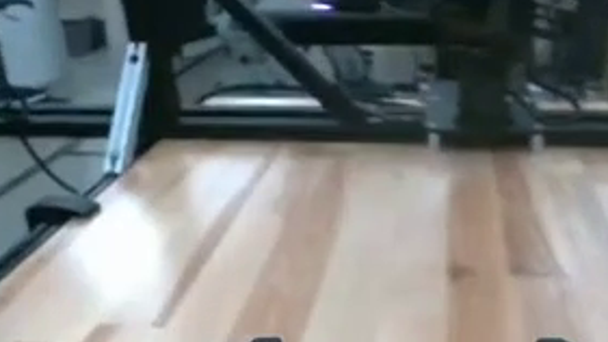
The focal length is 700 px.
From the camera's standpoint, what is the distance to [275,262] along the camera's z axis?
0.514 m

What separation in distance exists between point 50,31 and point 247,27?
3702 millimetres

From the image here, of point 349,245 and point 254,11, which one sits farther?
point 254,11

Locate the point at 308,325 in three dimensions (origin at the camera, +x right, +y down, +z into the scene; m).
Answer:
(0.003, 0.097, 0.434)

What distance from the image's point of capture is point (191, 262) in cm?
52.1

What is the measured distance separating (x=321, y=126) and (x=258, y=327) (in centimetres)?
37.3

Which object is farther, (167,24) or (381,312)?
(167,24)

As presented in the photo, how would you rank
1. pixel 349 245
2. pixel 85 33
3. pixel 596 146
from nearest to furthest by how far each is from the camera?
1. pixel 349 245
2. pixel 596 146
3. pixel 85 33

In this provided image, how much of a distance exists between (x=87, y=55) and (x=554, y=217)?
4860mm

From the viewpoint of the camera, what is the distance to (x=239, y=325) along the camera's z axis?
0.438 metres

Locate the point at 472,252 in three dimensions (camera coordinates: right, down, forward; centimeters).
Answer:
(12.7, 6.1, 51.8)

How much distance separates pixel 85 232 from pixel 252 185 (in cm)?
15.7

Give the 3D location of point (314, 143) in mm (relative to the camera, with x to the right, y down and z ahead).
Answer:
(13, -28, 766)

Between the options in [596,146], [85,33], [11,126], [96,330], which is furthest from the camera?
[85,33]

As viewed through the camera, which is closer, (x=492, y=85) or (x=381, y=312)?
(x=381, y=312)

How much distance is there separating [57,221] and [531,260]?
1.281 feet

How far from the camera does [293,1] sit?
52.51 inches

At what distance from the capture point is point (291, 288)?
0.479 m

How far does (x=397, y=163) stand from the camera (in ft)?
2.289

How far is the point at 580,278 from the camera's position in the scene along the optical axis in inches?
18.59

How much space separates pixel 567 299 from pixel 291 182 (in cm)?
29.1

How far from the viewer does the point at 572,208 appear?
1.903 ft

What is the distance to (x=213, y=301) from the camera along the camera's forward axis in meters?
0.468
